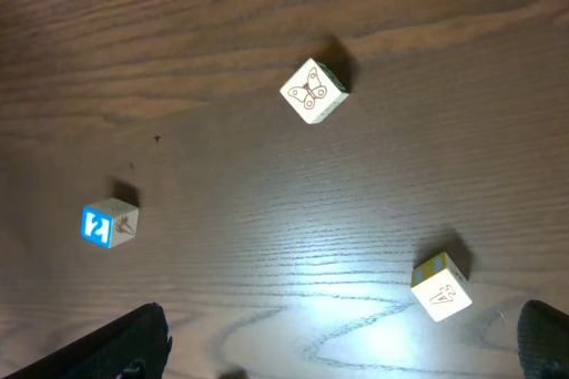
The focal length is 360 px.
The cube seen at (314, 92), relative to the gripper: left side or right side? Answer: Left
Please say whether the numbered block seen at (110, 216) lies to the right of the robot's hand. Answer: No
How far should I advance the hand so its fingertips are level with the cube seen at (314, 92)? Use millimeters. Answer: 164 mm
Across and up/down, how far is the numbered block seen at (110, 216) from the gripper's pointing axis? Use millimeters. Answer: Left: 187 mm / down: 64 mm
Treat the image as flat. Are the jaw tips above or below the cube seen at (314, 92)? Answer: Below
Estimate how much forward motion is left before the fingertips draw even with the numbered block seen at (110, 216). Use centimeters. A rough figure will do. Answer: 19 cm
